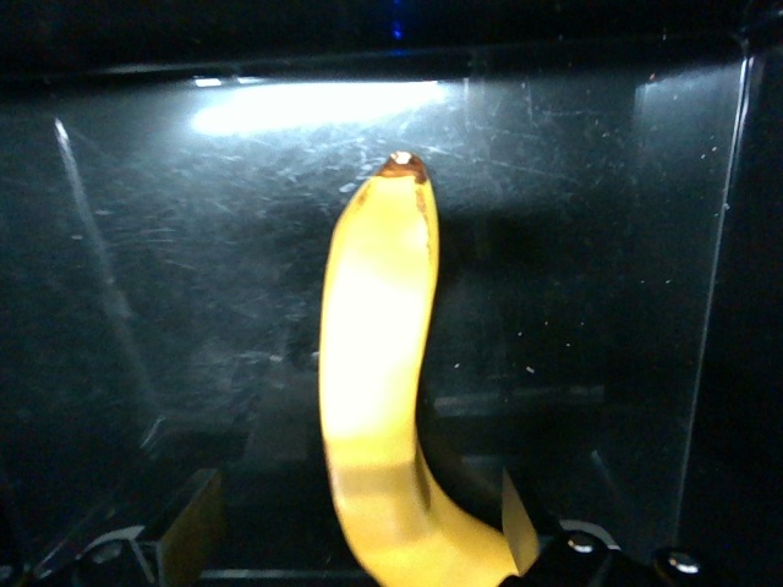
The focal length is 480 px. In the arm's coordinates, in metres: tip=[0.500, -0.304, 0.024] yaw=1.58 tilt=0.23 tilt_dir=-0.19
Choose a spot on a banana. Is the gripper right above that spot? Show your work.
Banana: at (409, 535)
Where the gripper would land: (365, 478)
Error right in the image: about 0.015 m
Error up in the image: about -0.020 m
Image right, in the arm's axes = (cos(yaw), sin(yaw)) = (cos(1.58), sin(1.58)) = (-0.009, 1.000)
Image up, in the arm's axes = (-sin(yaw), cos(yaw)) = (-1.000, -0.009)
Move = error right * image right + error up * image up = 0.015 * (-0.009, 1.000) + (-0.020) * (-1.000, -0.009) = (0.020, 0.015) m
New position = tip + move = (0.500, -0.304) + (0.020, 0.015) = (0.520, -0.289) m
Length of the move = sqrt(0.020^2 + 0.015^2) = 0.025 m
Lined up (within 0.02 m)? 0.025 >= 0.02, so no
